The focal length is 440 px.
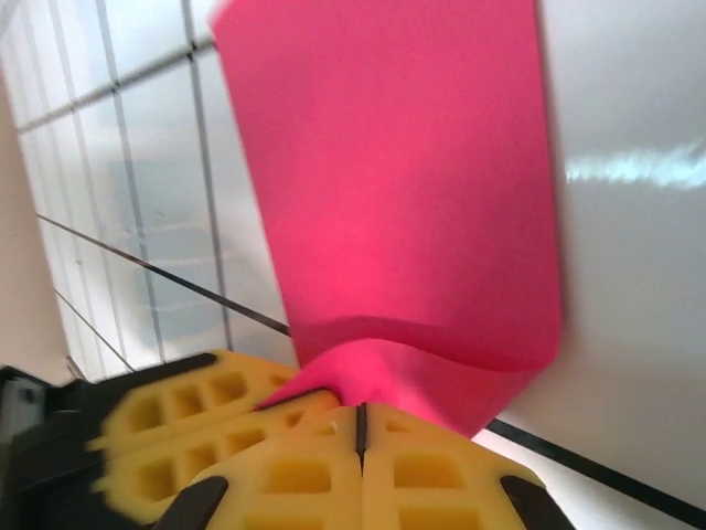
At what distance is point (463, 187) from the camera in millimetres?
90

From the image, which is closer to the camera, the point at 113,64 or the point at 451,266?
the point at 451,266

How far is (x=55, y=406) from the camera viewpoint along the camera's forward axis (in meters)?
0.150

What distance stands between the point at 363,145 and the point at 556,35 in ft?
0.160

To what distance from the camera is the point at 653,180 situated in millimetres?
66

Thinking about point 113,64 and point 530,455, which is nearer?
point 530,455

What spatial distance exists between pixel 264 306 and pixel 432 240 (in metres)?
0.086

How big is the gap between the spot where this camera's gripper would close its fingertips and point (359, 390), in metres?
0.029

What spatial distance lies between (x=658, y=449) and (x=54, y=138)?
460 millimetres

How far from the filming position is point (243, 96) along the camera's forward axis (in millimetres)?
143

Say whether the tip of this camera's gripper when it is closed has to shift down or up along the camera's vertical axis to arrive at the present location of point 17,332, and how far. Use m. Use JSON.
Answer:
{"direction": "down", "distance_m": 0.051}

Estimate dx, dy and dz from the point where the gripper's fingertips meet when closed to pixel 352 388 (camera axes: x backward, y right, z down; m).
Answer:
(-0.031, -0.002, -0.001)

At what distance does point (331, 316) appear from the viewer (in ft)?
0.436

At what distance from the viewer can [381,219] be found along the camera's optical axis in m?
0.110

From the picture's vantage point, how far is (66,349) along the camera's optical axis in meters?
0.624

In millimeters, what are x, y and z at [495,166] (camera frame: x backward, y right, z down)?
(-84, 28, -20)

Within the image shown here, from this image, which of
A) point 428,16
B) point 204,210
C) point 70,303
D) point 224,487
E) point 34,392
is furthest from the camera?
point 70,303

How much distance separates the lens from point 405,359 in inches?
4.25

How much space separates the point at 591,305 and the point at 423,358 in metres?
0.040

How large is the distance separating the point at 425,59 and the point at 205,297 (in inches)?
6.02

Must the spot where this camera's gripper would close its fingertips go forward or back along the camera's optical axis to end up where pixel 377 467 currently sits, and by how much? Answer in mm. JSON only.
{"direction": "back", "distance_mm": 27}

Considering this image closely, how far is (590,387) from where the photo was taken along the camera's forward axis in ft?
0.264

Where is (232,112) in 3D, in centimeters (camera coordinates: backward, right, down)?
(-15.1, -4.2, -5.5)

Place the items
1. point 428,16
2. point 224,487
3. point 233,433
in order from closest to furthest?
point 224,487 < point 428,16 < point 233,433

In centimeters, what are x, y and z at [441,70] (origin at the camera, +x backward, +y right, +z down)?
(-8.8, 1.8, -4.1)

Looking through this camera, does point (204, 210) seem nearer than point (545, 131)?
No

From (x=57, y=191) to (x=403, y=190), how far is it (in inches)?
17.16
